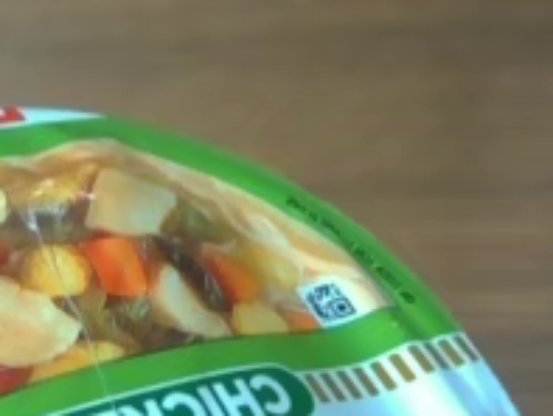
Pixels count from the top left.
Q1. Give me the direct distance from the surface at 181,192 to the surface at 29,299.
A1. 0.9 inches.

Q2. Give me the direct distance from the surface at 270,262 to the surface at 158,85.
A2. 10.7 inches.

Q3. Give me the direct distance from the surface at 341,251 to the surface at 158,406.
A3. 1.2 inches.

